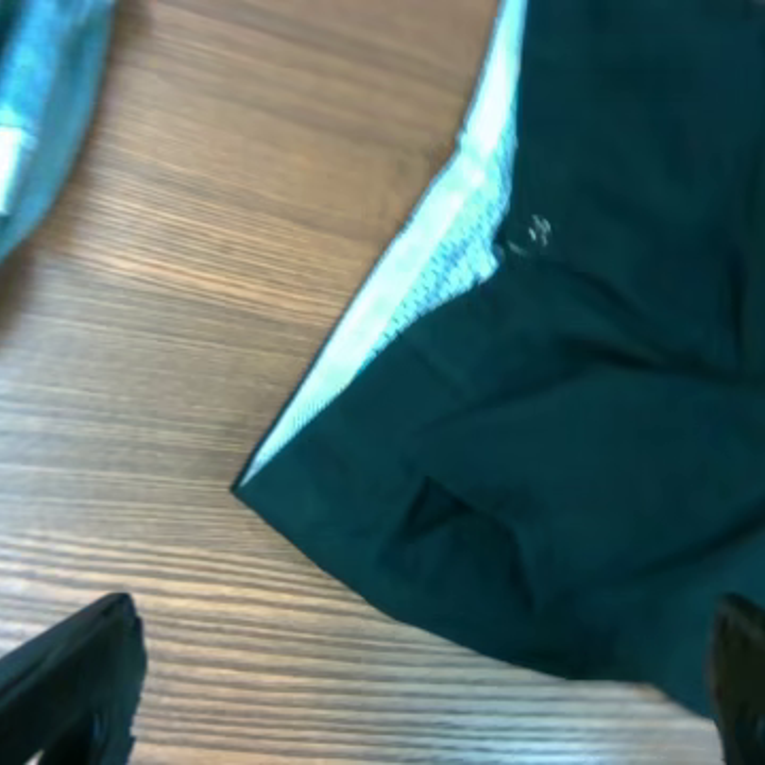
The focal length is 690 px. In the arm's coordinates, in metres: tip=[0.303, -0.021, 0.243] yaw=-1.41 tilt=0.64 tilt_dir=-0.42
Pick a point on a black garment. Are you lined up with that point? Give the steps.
Black garment: pixel (621, 447)
Spot straight below the gripper: (228, 484)
Offset right in the picture ~ 0.231 m
Offset up in the picture ~ 0.018 m
Picture right, in the arm's axes = (cos(yaw), sin(yaw)) = (cos(-1.41), sin(-1.41)) = (0.160, -0.987)
Picture up, in the arm's axes = (-sin(yaw), cos(yaw)) = (0.987, 0.160)
Move = offset right * picture right + offset up * picture up = 0.231 * (0.160, -0.987) + 0.018 * (0.987, 0.160) = (0.055, -0.225) m
Target = tip + move = (0.303, -0.021) + (0.055, -0.225) = (0.358, -0.246) m
Distance to move = sqrt(0.055**2 + (-0.225)**2) = 0.232 m
Lined up (within 0.02 m)? 0.232 >= 0.02, so no
